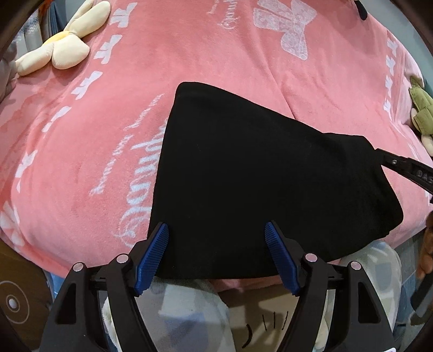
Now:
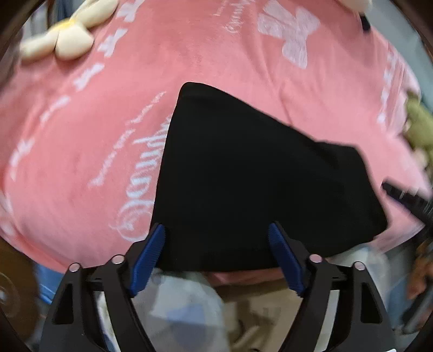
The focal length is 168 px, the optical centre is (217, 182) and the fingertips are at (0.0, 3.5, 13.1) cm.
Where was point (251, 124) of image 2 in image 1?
[249, 120]
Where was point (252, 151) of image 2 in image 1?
[250, 149]
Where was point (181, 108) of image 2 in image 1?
[177, 109]
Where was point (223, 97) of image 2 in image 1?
[221, 94]
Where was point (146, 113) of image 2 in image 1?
[144, 117]
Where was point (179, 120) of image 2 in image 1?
[176, 121]
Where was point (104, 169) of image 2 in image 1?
[104, 177]
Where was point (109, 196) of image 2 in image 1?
[110, 204]
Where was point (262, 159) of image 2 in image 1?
[261, 157]
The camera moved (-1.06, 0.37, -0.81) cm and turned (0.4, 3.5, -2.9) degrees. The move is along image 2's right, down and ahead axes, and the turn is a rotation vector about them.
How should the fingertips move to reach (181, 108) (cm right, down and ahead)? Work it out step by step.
Same point in image 1: (177, 109)
Lens distortion: small
With the camera's turn undone = (177, 109) rotated by (-0.4, -3.5, 2.9) degrees = (170, 107)
Parallax in x = 170 - 181 = -11 px
Pixels from centre = 170 - 217 = -47 px
Depth = (focal length * move right - pixels from centre * move ahead) / parallax = (168 * (-1.06) - (-47) * (-0.81)) / (-11) = (-178.08 - 38.07) / (-11) = -216.15 / (-11) = 19.7 cm
Right of the camera ≈ -4.6 cm
Down from the camera ≈ -9.4 cm
From the fingertips = (right, down, depth) - fingertips = (-4.6, -9.4, 19.7) - (0.0, 3.5, 13.1) = (-4.6, -12.9, 6.6) cm
Would the fingertips close on that exact spot? no
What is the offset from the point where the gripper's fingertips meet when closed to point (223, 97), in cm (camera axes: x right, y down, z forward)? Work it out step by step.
Same point in image 1: (221, 94)
Lens distortion: too large to triangulate
Estimated depth ≈ 20.5 cm
Right of the camera ≈ 0.9 cm
Down from the camera ≈ -11.5 cm
From the fingertips = (right, down, depth) - fingertips = (0.9, -11.5, 20.5) - (0.0, 3.5, 13.1) = (0.9, -15.0, 7.4) cm
Would the fingertips close on that exact spot? no
